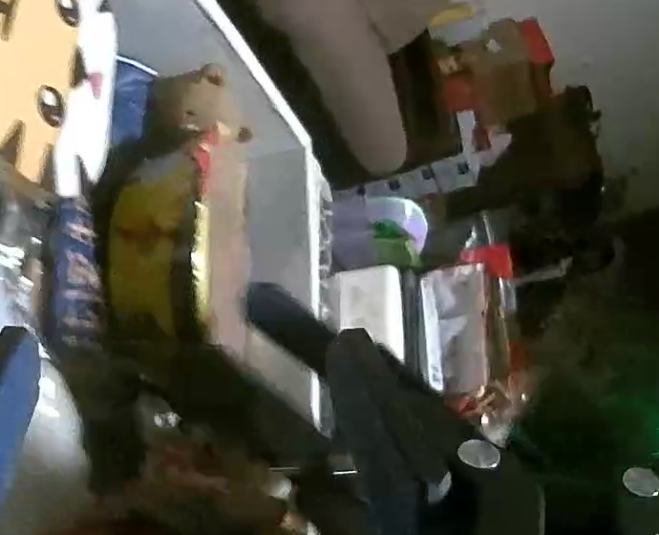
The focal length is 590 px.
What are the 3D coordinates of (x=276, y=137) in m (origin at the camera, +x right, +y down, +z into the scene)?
(-0.039, -0.098, 0.437)

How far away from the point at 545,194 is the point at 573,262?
68.7cm

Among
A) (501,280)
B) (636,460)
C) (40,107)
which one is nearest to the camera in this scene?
(636,460)

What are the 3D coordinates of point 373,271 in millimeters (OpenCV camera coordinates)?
(57, 6, 753)

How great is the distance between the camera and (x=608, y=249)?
123.78 inches

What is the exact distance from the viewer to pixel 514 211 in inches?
109.39

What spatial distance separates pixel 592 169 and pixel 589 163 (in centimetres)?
3.1

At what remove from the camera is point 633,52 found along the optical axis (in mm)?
2384

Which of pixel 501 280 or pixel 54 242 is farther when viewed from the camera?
pixel 501 280

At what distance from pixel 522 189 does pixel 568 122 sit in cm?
39.7

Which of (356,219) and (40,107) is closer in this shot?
(40,107)

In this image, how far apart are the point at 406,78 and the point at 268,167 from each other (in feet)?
4.827

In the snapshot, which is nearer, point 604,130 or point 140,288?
point 140,288

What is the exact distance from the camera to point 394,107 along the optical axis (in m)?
1.657

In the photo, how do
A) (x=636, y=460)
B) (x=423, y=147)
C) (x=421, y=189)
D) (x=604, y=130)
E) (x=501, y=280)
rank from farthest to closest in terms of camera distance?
(x=604, y=130) > (x=421, y=189) > (x=423, y=147) > (x=501, y=280) > (x=636, y=460)

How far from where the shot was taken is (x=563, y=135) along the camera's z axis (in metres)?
2.530

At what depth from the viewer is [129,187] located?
0.942 ft

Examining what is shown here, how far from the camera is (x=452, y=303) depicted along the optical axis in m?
0.825

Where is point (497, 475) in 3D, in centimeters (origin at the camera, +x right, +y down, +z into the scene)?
(2.5, 3.0, 7.9)

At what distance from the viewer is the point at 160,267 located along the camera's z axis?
26.1cm

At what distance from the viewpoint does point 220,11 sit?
0.331m

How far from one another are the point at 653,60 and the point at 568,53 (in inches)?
20.42

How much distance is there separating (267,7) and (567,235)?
97.29 inches
